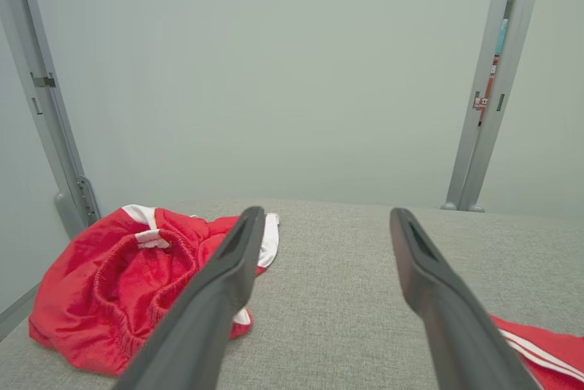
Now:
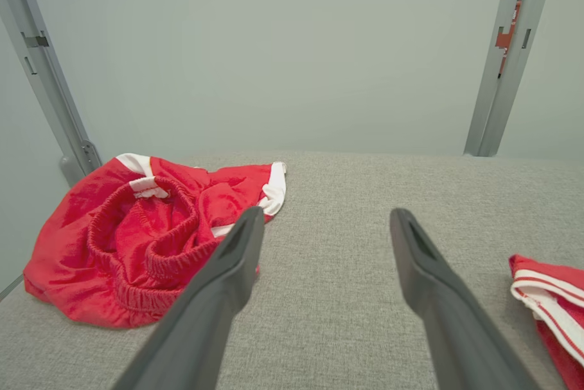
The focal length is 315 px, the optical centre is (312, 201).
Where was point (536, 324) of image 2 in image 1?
hidden
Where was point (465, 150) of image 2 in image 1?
[445, 204]
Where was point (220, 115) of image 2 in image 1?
[216, 158]
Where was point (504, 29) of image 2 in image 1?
[480, 94]
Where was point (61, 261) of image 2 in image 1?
[68, 309]
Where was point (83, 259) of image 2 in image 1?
[87, 306]
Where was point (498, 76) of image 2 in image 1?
[476, 134]
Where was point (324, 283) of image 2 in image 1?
[312, 336]
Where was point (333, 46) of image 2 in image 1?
[325, 102]
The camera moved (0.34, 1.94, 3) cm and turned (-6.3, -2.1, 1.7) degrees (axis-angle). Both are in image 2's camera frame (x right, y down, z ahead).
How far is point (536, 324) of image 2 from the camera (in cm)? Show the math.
In image 1: hidden, so can't triangulate
Estimated depth ≈ 20.0 cm
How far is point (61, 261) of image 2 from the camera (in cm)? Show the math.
In image 1: (68, 309)
Lens distortion: too large to triangulate
Estimated depth ≈ 23.1 cm
